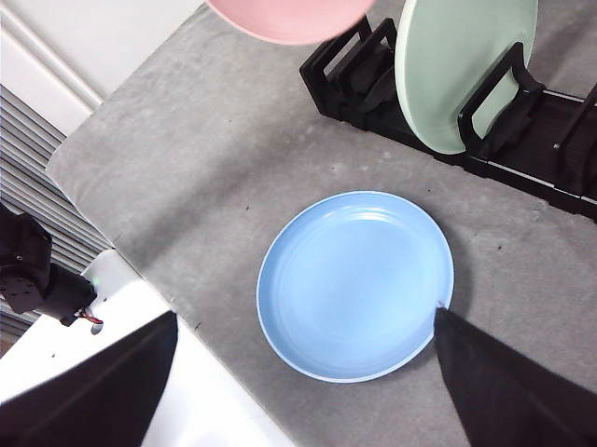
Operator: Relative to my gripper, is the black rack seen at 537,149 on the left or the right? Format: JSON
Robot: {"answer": "right"}
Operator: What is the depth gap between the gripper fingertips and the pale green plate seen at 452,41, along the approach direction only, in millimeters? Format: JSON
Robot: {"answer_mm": 322}
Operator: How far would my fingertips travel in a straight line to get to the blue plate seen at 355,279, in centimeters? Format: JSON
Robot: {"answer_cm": 31}
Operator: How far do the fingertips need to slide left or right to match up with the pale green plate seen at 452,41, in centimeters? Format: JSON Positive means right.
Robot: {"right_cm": 14}
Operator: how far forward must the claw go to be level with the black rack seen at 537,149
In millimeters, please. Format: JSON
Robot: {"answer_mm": 316}
